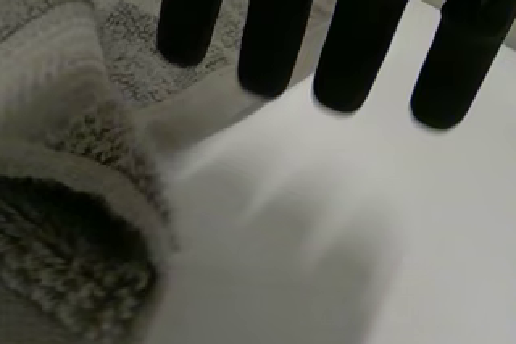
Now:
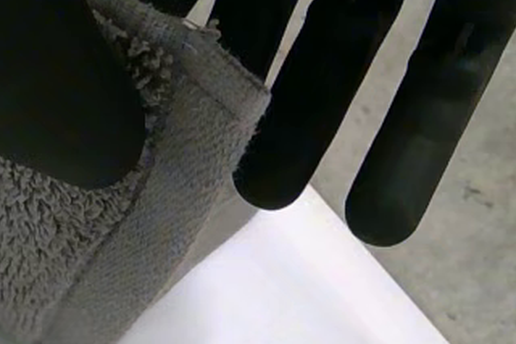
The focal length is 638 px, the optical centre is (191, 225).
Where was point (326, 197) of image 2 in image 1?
out of view
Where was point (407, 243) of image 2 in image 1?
out of view
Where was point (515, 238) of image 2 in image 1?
out of view
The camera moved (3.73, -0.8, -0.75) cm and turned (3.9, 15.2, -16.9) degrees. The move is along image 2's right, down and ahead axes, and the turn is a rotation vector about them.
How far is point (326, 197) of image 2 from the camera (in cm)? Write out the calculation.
In image 1: out of view, so can't triangulate
Depth ≈ 61.6 cm
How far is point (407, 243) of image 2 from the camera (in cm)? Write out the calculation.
In image 1: out of view, so can't triangulate
Depth ≈ 60.1 cm
